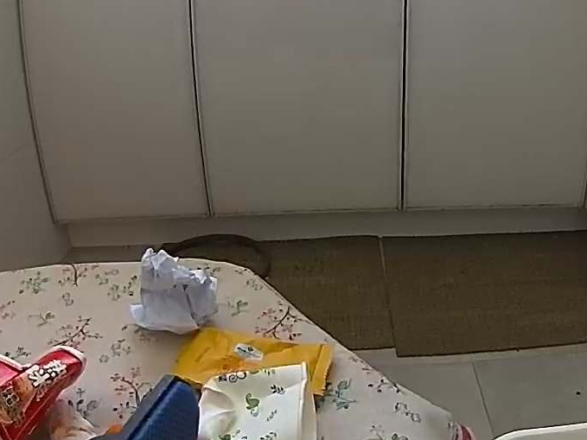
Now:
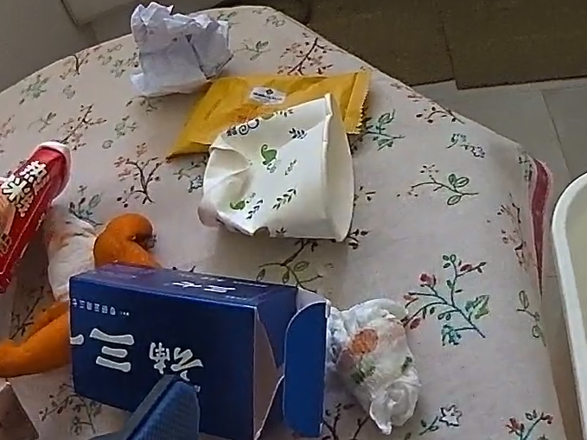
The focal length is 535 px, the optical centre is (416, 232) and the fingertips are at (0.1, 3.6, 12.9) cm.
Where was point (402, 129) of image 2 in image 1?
[356, 395]
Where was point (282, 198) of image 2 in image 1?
[264, 437]
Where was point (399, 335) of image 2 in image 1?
out of view
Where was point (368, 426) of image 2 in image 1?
out of view
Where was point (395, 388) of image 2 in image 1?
out of view
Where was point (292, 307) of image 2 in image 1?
out of view
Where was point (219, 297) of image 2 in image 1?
out of view
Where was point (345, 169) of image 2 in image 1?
[312, 422]
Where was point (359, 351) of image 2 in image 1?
out of view
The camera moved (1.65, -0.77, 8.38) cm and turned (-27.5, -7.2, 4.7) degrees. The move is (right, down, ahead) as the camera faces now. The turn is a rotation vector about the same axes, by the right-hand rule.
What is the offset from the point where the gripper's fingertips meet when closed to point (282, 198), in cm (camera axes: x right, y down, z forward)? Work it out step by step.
In image 1: (264, 437)
Lens distortion: too large to triangulate
Depth ≈ 25.1 cm
Right of the camera = (x − centre x) × depth / focal length = (282 − 416) × 25.1 / 535 = -6.3 cm
Down from the camera = (y − centre y) × depth / focal length = (198 − 232) × 25.1 / 535 = -1.6 cm
Offset = (right, down, depth) − fingertips = (-6.3, -1.6, 25.1) − (0.1, 3.6, 12.9) = (-6.4, -5.2, 12.2) cm
If I closed now, would that point be between the fingertips? no
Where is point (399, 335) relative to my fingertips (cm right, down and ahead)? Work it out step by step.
In image 1: out of view, so can't triangulate
Depth ≈ 21.4 cm
Right of the camera = (x − centre x) × depth / focal length = (399 − 416) × 21.4 / 535 = -0.7 cm
Down from the camera = (y − centre y) × depth / focal length = (335 − 232) × 21.4 / 535 = 4.1 cm
Offset = (right, down, depth) − fingertips = (-0.7, 4.1, 21.4) − (0.1, 3.6, 12.9) = (-0.8, 0.5, 8.5) cm
If I closed now, would that point be between the fingertips? no
